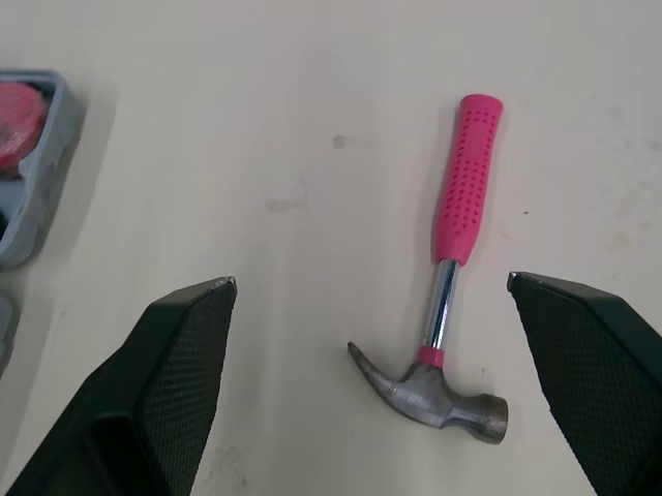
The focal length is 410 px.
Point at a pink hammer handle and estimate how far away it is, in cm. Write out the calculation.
Position in the image: (465, 185)
Edge pixels: (445, 174), (486, 183)
Size in the image = sqrt((486 - 445)**2 + (183 - 174)**2) = 42 px
Real size ~ 2.2 cm
Depth = focal length * real size / size in the image = 410 * 2.2 / 42 = 21.5 cm
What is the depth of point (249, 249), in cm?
22.5
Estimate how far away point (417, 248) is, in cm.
22.2
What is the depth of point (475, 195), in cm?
21.8
